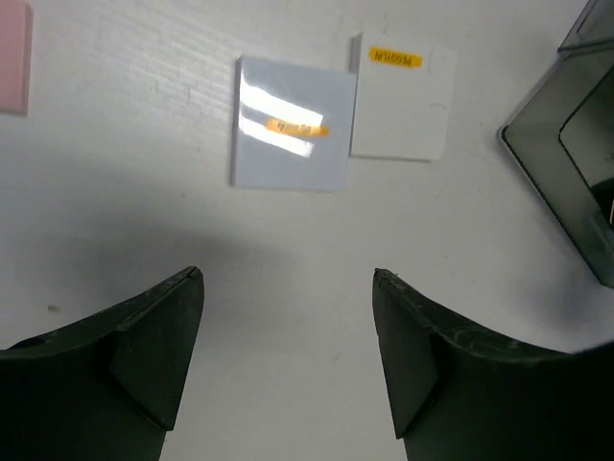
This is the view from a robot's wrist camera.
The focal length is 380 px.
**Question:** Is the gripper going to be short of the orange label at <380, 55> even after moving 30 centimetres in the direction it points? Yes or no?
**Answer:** no

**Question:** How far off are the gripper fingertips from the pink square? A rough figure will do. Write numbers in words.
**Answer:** seventeen centimetres

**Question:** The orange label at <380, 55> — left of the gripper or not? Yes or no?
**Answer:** no

